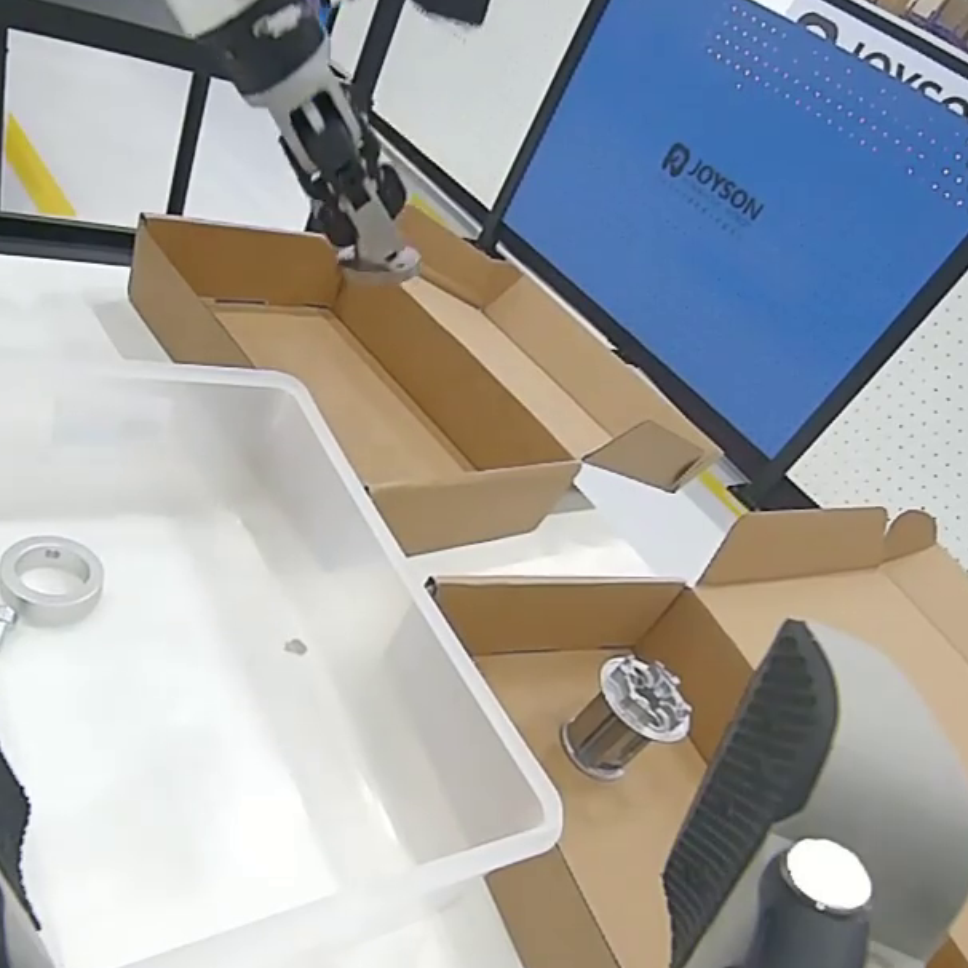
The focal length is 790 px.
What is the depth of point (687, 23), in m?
2.134
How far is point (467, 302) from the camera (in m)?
0.834
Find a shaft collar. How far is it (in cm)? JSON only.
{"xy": [50, 583], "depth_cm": 38.9}
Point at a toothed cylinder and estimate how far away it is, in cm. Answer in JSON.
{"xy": [623, 710], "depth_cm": 41.9}
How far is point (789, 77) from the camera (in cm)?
195.9
